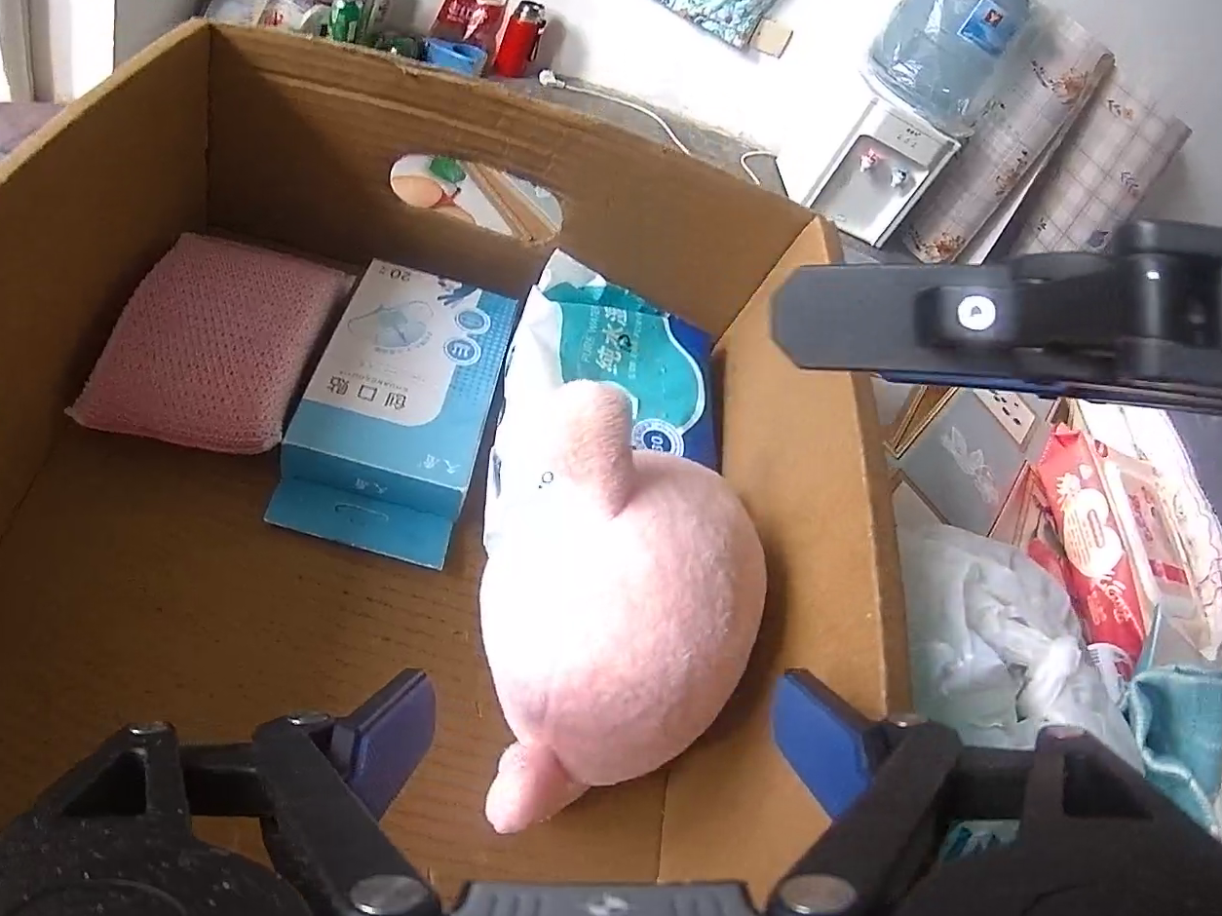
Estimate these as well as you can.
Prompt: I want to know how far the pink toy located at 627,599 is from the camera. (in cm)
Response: about 16.9 cm

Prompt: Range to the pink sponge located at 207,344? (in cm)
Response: about 24.3 cm

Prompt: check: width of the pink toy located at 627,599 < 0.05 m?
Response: no

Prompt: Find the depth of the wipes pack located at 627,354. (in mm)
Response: about 286 mm

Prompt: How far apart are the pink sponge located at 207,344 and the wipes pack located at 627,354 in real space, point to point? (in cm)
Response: about 16.6 cm

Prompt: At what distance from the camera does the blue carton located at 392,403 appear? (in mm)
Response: about 261 mm

